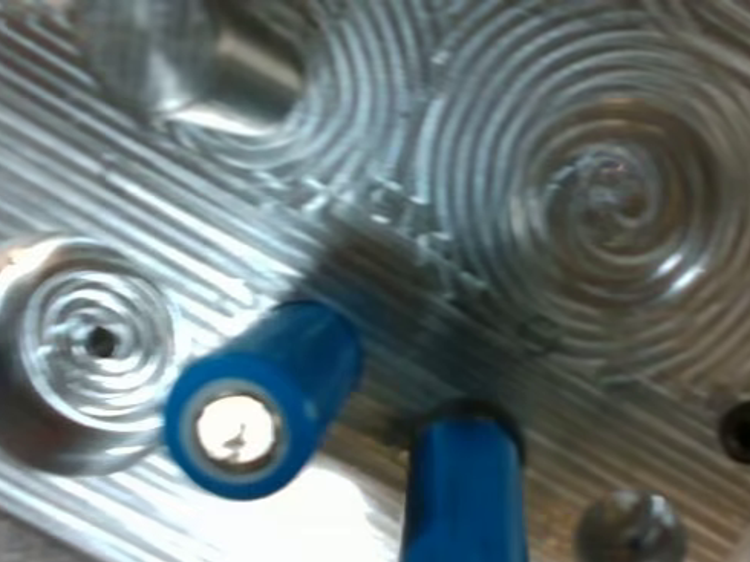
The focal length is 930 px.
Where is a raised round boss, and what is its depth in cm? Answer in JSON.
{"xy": [71, 351], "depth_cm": 15.7}
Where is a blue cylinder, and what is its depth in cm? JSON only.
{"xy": [463, 550], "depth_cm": 11.1}
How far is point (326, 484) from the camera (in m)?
0.16
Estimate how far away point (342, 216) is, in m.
0.15
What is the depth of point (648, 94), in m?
0.14
